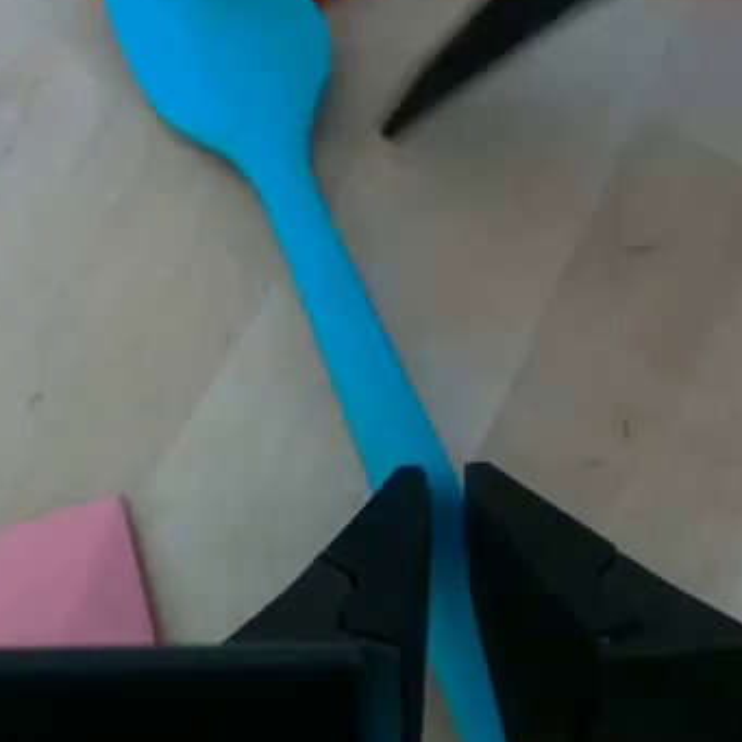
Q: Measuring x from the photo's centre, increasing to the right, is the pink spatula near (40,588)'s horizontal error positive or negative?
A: negative
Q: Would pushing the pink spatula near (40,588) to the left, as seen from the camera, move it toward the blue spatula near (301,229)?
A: no
